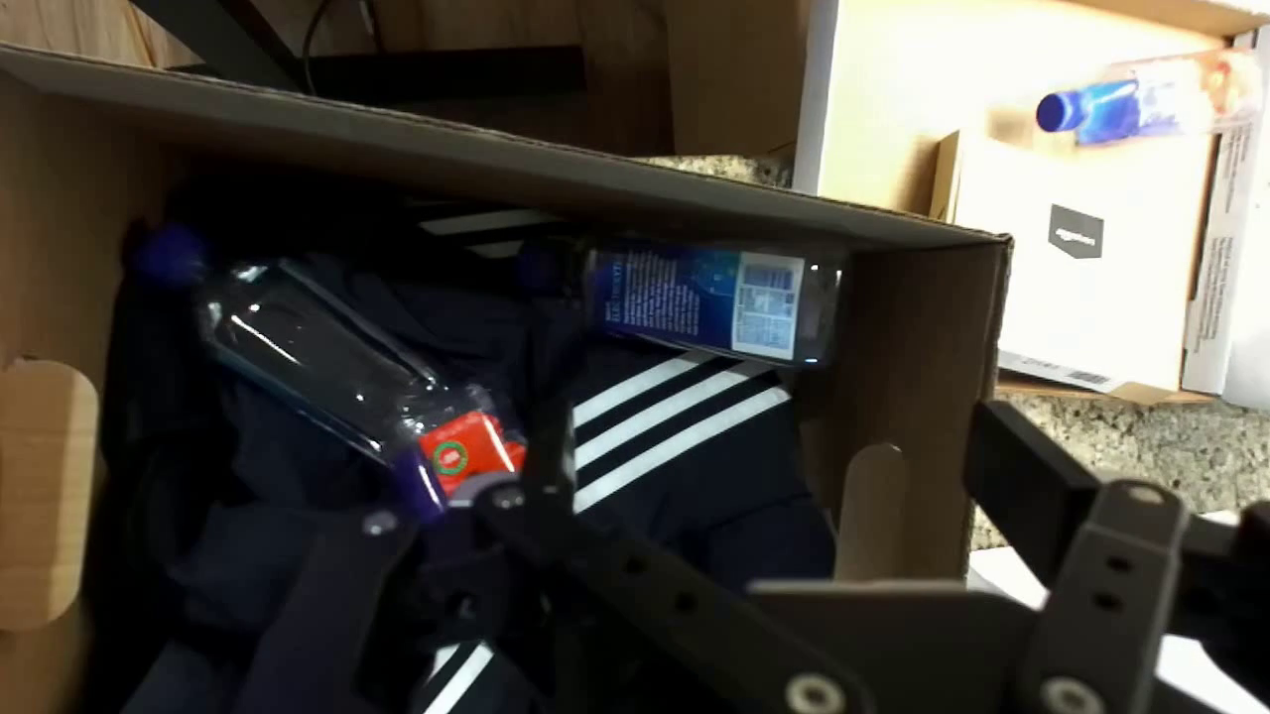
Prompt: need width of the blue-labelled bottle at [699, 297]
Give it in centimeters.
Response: About 5.2 centimeters, judging by the image.

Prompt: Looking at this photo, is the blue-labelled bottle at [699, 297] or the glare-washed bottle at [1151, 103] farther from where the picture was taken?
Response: The glare-washed bottle, by depth.

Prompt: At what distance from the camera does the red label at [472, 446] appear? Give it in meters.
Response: 0.355 meters from the camera.

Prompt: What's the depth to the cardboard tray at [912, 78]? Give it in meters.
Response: That's 0.563 meters.

